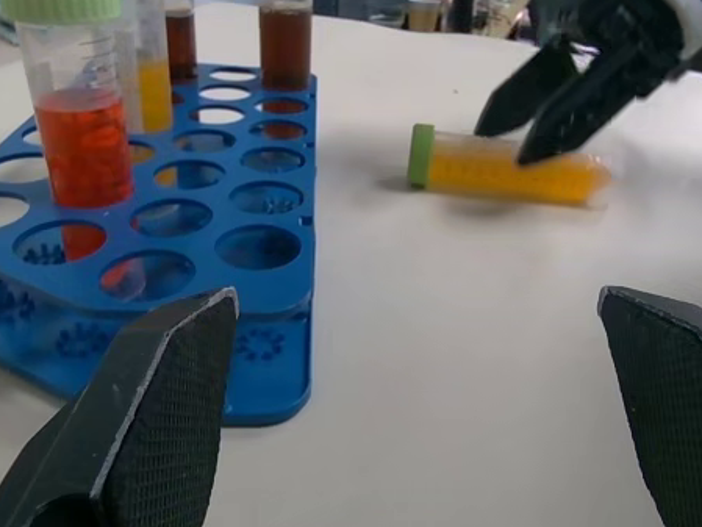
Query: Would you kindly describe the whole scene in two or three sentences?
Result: On the left of a white tabletop is a blue rack with round holes, holding tubes of red, yellow and dark brown liquid. Farther back on the right, a dark gripper is over a green-capped tube of orange-yellow liquid that lies on the table. The two black jaws of the camera's own gripper are visible at the lower left and right, and the background is cluttered and blurry.
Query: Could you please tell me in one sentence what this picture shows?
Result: A robot's wrist camera looks over a white table where some tubes of coloured liquid stand in a blue rack, while another gripper is at a tube lying on its side.
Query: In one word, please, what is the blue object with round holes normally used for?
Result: Holding
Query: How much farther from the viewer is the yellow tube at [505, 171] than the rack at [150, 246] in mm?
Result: ~139 mm
